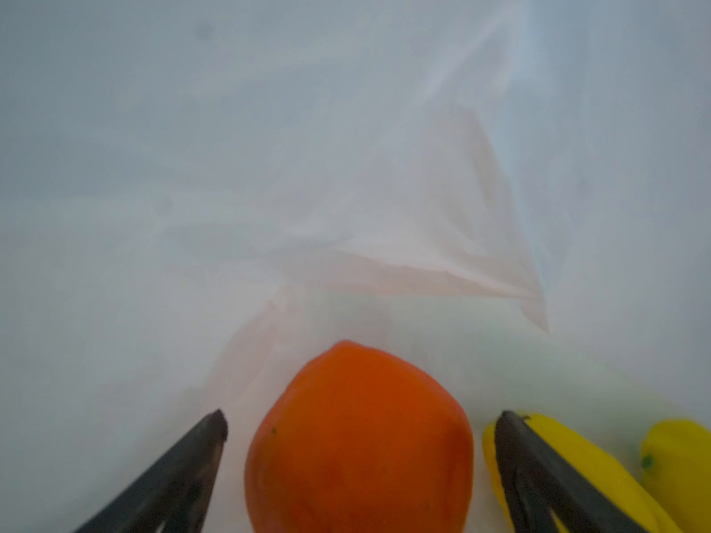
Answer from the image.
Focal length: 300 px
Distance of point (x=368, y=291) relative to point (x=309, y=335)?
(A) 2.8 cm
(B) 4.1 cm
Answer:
B
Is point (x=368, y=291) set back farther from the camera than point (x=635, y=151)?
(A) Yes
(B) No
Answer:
B
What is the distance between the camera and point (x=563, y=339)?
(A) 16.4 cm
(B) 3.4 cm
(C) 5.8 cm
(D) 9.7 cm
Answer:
A
